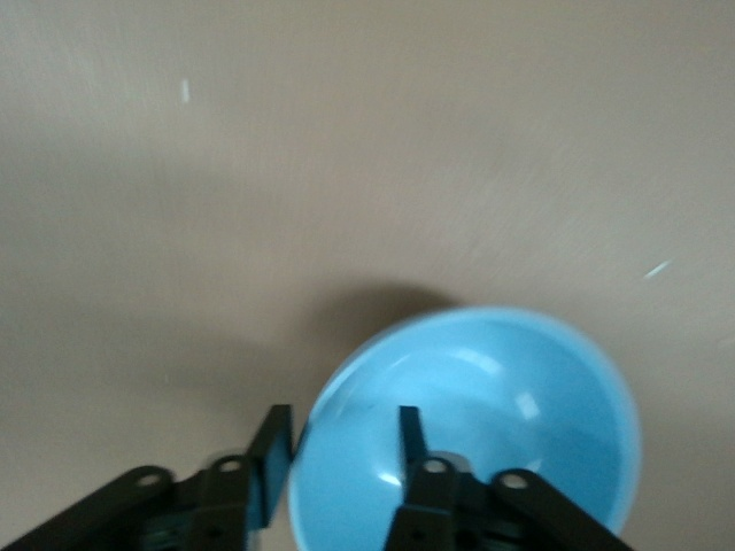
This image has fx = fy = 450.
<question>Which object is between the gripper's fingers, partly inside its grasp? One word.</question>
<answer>Bowl</answer>
<question>How far from the point at (639, 287) is the point at (631, 162) (cm)? Return JSON.</question>
<answer>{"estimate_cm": 5.8}</answer>
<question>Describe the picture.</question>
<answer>A black two-fingered gripper is at the rim of a shiny light blue bowl on a plain beige-grey surface.</answer>
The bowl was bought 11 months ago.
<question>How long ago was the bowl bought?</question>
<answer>11 months ago</answer>
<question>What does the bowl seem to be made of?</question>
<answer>Smooth, shiny plastic</answer>
<question>If I drew a straight line from the point at (182, 468) to the blue bowl at pixel (504, 412), how long would it be (cm)? Return JSON.</question>
<answer>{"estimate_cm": 14.5}</answer>
